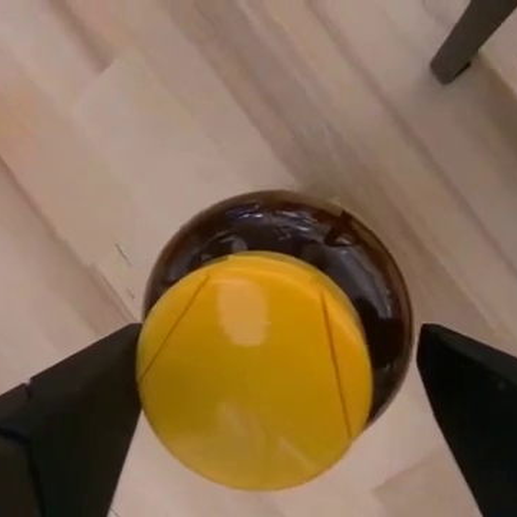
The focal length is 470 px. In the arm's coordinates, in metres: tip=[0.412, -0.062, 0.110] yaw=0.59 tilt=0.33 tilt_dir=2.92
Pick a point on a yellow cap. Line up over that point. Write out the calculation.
Yellow cap: at (256, 375)
Where the gripper would land: (291, 341)
Offset right in the picture ≈ -0.003 m
Offset up in the picture ≈ 0.001 m
Picture right, in the arm's axes = (cos(yaw), sin(yaw)) = (cos(0.59), sin(0.59)) = (0.831, 0.556)
Picture up, in the arm's axes = (-sin(yaw), cos(yaw)) = (-0.556, 0.831)
Move = offset right × picture right + offset up × picture up = -0.003 × (0.831, 0.556) + 0.001 × (-0.556, 0.831) = (-0.003, -0.001) m
Goal = tip + move = (0.412, -0.062) + (-0.003, -0.001) = (0.409, -0.063) m
Length of the move = √((-0.003)² + (-0.001)²) = 0.003 m
Lined up before the move (within 0.02 m)? 0.003 < 0.02, so yes
